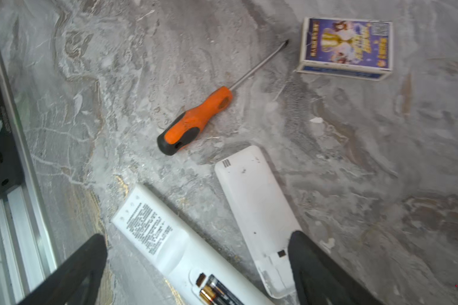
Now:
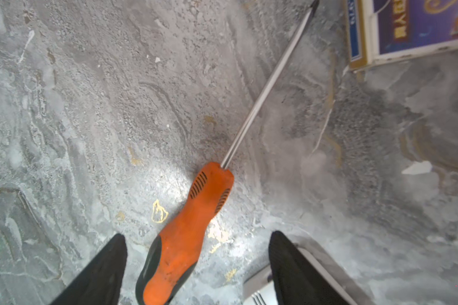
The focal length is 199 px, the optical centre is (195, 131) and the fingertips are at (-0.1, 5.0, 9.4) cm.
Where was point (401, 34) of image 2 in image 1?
[313, 55]
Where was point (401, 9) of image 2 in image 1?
[314, 47]
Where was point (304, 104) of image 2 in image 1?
[273, 79]
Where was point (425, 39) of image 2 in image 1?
[321, 59]
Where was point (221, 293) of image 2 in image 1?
[200, 168]
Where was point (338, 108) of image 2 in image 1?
[288, 85]
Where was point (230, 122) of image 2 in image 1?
[237, 77]
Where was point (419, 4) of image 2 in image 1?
[320, 47]
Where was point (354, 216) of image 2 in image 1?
[284, 136]
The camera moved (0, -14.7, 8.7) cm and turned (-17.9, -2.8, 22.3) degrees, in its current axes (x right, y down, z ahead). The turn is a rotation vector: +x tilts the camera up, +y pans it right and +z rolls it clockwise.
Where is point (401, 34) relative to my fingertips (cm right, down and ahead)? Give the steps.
In image 1: (313, 55)
Lens distortion: small
Corrected for the turn = (313, 55) rotated by (17.9, 2.8, -22.3) degrees = (295, -89)
Disparity in y = -89 - 34 = -123 px
Pixels from centre = -89 - 131 = -220 px
Depth = (focal length * move down - pixels from centre * move ahead) / disparity = (199 * (-14.7) - (-220) * 8.7) / (-123) = (-2925.3 - (-1914)) / (-123) = -1011.3 / (-123) = 8.2 cm
Right of the camera ≈ 8.5 cm
Down from the camera ≈ -3.8 cm
From the fingertips = (right, down, depth) - fingertips = (8.5, -3.8, 8.2) - (-0.1, 5.0, 9.4) = (8.6, -8.8, -1.2) cm
Between the fingers? no
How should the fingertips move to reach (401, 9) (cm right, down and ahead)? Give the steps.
In image 1: (314, 47)
Lens distortion: small
Corrected for the turn = (314, 47) rotated by (17.9, 2.8, -22.3) degrees = (294, -103)
Disparity in y = -103 - 9 = -112 px
Pixels from centre = -103 - 131 = -234 px
Depth = (focal length * move down - pixels from centre * move ahead) / disparity = (199 * (-14.7) - (-234) * 8.7) / (-112) = (-2925.3 - (-2035.8)) / (-112) = -889.5 / (-112) = 7.9 cm
Right of the camera ≈ 8.2 cm
Down from the camera ≈ -4.6 cm
From the fingertips = (right, down, depth) - fingertips = (8.2, -4.6, 7.9) - (-0.1, 5.0, 9.4) = (8.3, -9.6, -1.5) cm
Between the fingers? no
